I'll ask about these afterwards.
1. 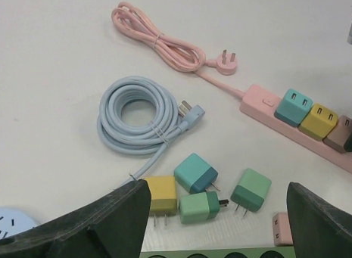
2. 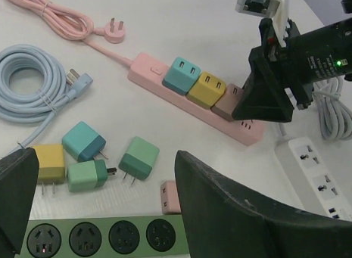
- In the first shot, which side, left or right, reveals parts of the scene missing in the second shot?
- Left.
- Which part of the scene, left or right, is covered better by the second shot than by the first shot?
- Right.
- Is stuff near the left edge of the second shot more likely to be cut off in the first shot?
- No.
